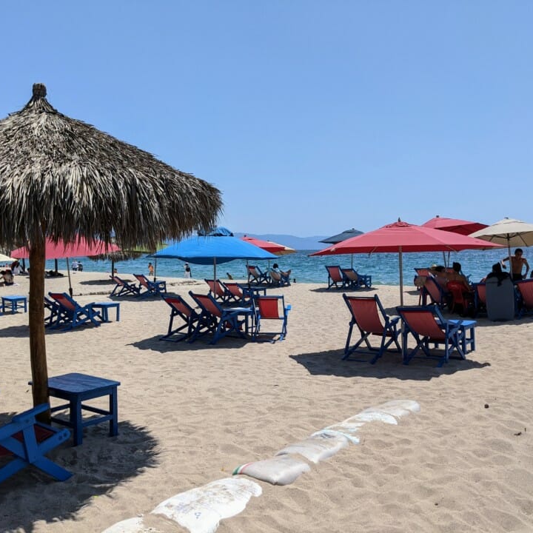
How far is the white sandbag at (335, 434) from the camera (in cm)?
374.4
